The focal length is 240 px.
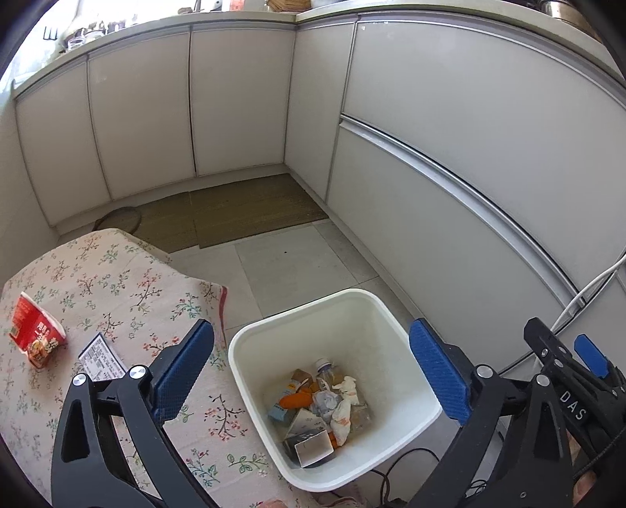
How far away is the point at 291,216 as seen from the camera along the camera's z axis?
90.1 centimetres

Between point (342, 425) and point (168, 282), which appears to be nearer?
point (168, 282)

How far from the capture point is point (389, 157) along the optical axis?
50.6cm

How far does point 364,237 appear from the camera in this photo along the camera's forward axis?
68.8 centimetres

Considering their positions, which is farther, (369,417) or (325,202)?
(325,202)

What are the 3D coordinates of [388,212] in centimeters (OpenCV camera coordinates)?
(18.4, -10.7, 56.9)

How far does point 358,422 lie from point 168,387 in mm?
456

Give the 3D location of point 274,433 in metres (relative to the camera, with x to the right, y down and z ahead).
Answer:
(-0.071, 0.327, 0.351)

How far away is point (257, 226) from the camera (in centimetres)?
83.9

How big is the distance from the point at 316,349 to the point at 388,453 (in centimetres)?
24.4

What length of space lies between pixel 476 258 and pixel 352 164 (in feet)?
1.370

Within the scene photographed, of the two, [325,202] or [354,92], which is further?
[325,202]

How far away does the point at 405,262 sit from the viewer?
55.7 cm

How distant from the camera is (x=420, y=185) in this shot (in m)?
0.456

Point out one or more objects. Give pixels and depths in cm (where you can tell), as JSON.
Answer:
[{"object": "orange wrapper", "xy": [295, 399], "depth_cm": 40.5}, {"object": "red crumpled snack packet", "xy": [35, 335]}, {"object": "white printed label card", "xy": [101, 358]}, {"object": "white square plastic bin", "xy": [352, 338], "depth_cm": 40.8}, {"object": "clear plastic bottle", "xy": [326, 369]}, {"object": "flowered tablecloth", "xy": [129, 281], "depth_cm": 30.6}]

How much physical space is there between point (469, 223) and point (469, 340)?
0.253m

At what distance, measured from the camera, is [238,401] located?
0.227m

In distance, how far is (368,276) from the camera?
736 mm
